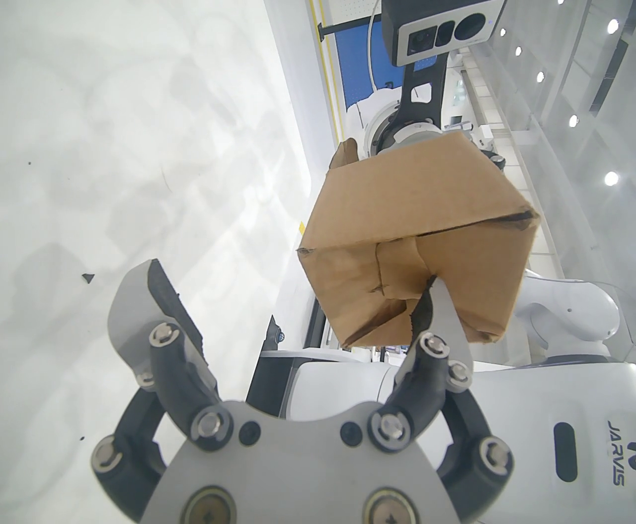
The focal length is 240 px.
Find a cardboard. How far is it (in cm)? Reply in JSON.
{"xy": [394, 219], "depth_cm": 9.0}
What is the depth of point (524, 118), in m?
4.549
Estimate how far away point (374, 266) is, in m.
0.102
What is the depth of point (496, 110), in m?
4.846
